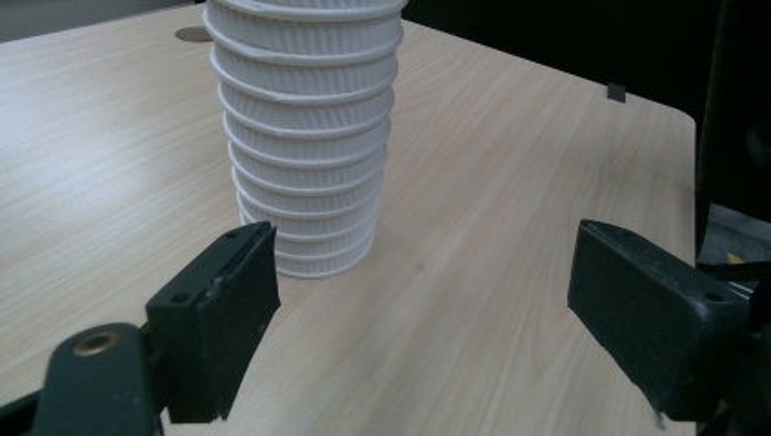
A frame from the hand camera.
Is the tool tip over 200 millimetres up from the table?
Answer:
no
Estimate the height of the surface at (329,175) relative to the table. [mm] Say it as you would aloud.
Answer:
seventy millimetres
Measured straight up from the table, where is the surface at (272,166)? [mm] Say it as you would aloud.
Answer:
seventy-three millimetres
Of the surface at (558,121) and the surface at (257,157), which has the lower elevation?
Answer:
the surface at (558,121)
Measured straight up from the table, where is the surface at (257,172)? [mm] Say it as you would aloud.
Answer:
sixty-six millimetres
